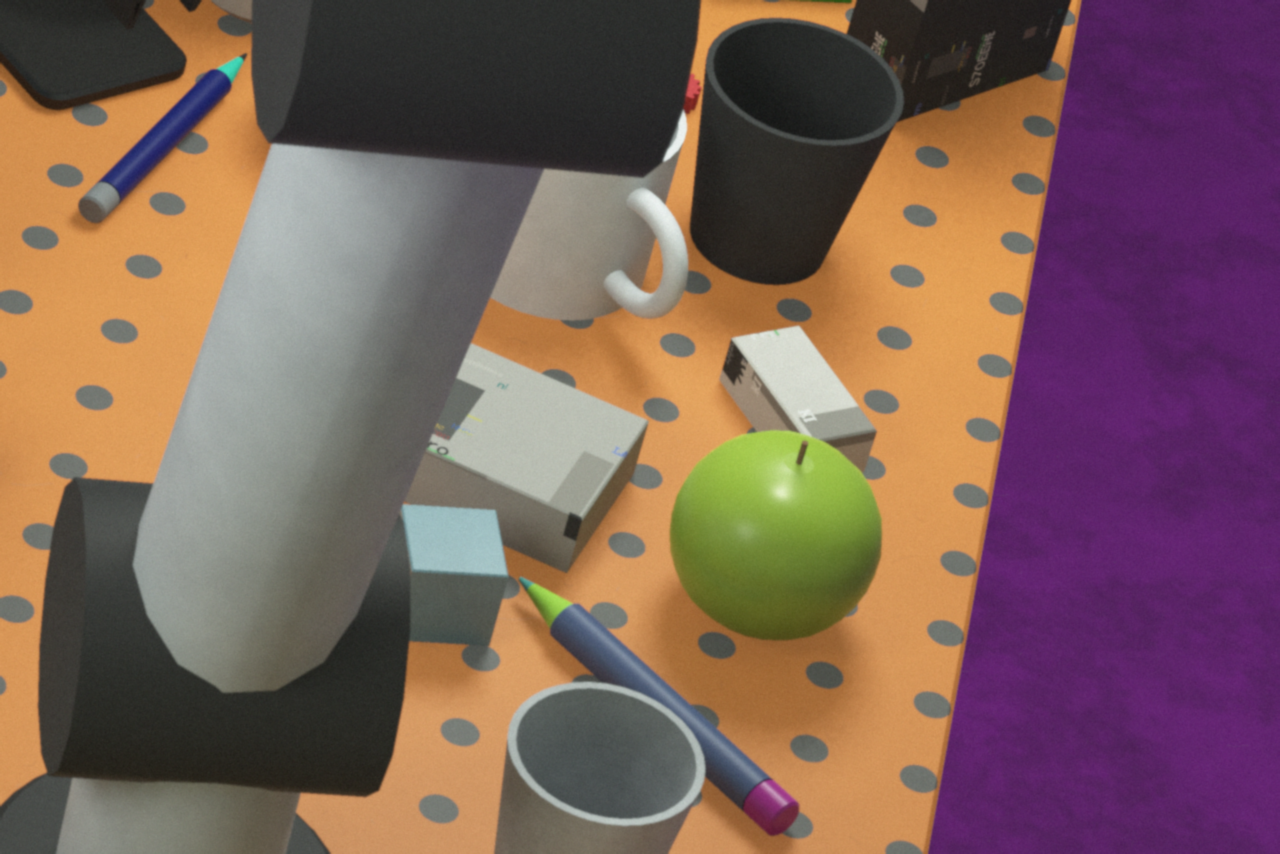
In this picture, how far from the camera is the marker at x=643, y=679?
2.16 metres.
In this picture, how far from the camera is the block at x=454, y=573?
2.15 metres.
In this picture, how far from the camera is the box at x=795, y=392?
2.29 metres.
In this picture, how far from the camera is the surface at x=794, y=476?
2.18 metres.
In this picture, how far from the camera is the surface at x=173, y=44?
2.40 metres.
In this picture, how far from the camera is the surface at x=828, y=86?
2.39 metres.
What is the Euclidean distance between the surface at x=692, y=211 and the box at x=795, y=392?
0.12 metres.
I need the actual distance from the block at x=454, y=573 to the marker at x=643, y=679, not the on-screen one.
0.08 metres.
